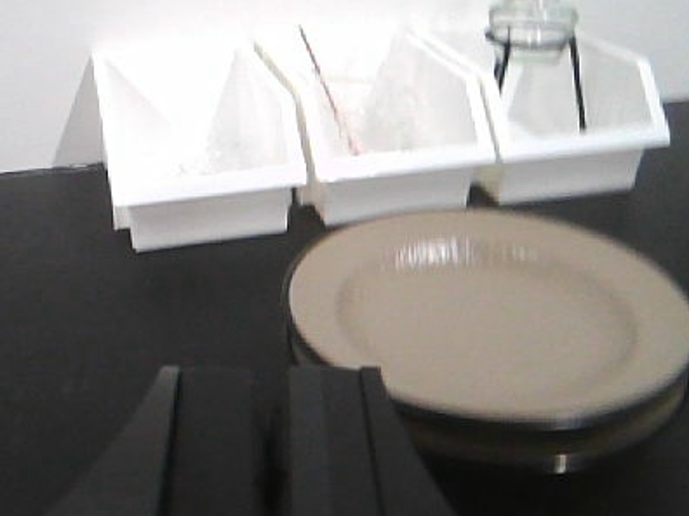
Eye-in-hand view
Q: Looking at this photo, is the point at (x=134, y=80) farther from the camera than the point at (x=602, y=426)?
Options: Yes | No
A: Yes
Q: How far apart, point to point, are the point at (x=602, y=426) and the point at (x=667, y=35)?
Options: 1140 millimeters | 262 millimeters | 698 millimeters | 428 millimeters
A: 698 millimeters
Q: Depth to the point at (x=155, y=350), please.
Options: 955 millimeters | 573 millimeters
A: 573 millimeters
Q: Taking depth into account, what's the distance between the point at (x=321, y=497) and the point at (x=134, y=80)?
Options: 780 millimeters | 512 millimeters | 1810 millimeters | 1188 millimeters
A: 780 millimeters
Q: Judge whether the point at (x=667, y=35) lies more than 400 millimeters away from the camera.
Options: No | Yes
A: Yes
Q: depth from camera for the point at (x=120, y=18)
Options: 799 millimeters | 251 millimeters | 448 millimeters | 1424 millimeters
A: 799 millimeters
Q: I'm trying to figure out how much farther back the point at (x=338, y=23) is than the point at (x=321, y=497). Any idea?
Options: 3607 millimeters | 1675 millimeters | 778 millimeters | 7767 millimeters
A: 778 millimeters
Q: Find the real distance, not the image one, between the point at (x=120, y=18) and the point at (x=338, y=23).
Options: 108 millimeters | 26 millimeters | 219 millimeters | 53 millimeters
A: 219 millimeters
